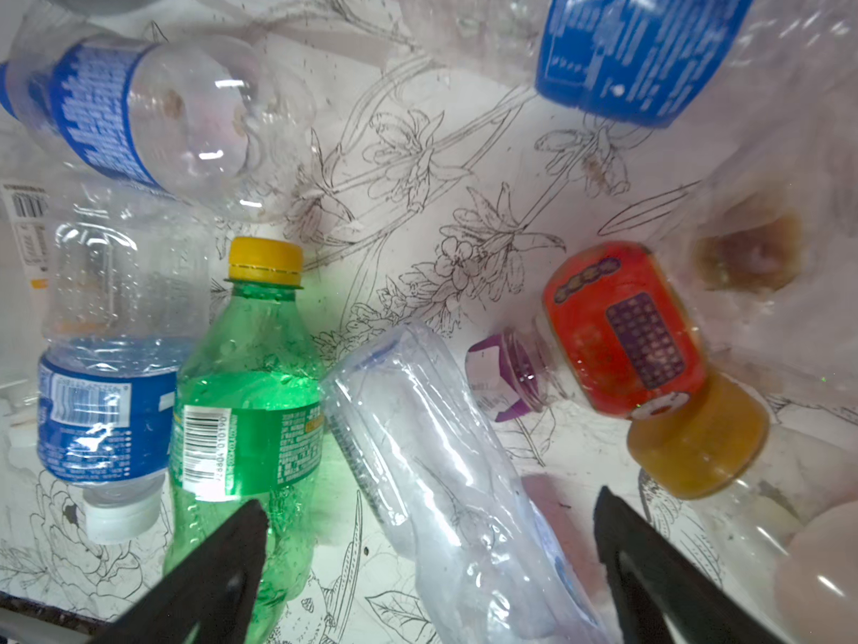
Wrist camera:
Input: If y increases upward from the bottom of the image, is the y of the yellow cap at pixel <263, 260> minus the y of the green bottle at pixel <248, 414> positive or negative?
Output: Positive
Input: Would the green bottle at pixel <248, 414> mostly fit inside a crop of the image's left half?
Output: Yes
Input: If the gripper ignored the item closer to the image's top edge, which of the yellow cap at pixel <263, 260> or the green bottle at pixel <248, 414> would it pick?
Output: The green bottle
